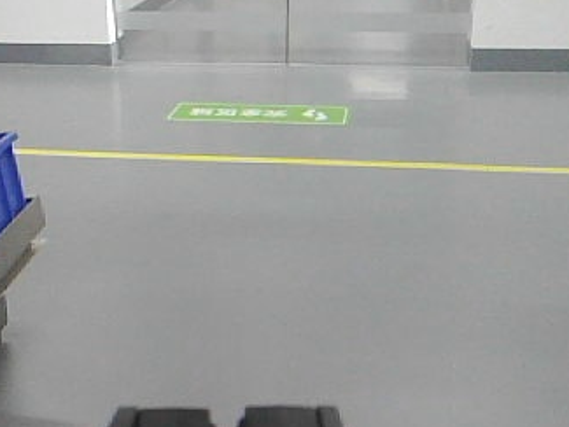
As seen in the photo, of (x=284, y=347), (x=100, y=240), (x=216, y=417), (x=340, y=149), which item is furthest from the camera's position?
(x=340, y=149)

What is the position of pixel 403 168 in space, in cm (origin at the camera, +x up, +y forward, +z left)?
(15.0, 295.0, -39.7)

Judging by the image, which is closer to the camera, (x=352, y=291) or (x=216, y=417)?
(x=216, y=417)

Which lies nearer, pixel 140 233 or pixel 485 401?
pixel 485 401

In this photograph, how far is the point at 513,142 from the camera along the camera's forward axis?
3.18 meters

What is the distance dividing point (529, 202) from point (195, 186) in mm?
1025

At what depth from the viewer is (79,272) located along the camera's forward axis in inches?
87.19

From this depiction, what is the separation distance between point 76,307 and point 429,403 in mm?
858

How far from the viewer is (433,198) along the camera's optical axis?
8.826ft

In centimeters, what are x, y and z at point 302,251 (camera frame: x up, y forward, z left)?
(-10.1, 234.5, -4.7)

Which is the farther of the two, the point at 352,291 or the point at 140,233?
the point at 140,233

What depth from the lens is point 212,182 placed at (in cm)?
283.4

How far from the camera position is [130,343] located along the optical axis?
189.4cm

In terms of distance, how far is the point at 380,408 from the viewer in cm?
168.0

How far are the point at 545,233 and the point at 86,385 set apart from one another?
1.35 metres

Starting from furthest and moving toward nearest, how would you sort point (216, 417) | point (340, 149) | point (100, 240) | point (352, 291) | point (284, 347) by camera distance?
point (340, 149), point (100, 240), point (352, 291), point (284, 347), point (216, 417)

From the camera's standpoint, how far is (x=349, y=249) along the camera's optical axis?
2358mm

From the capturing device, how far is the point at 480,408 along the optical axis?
66.60 inches

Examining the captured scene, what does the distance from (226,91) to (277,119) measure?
0.50 meters

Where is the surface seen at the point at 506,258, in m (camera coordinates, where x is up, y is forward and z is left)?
(-0.115, 2.300, -0.571)

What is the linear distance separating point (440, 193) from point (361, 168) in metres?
0.32

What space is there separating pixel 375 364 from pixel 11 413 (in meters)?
0.74

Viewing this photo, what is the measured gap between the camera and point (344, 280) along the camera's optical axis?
7.142ft
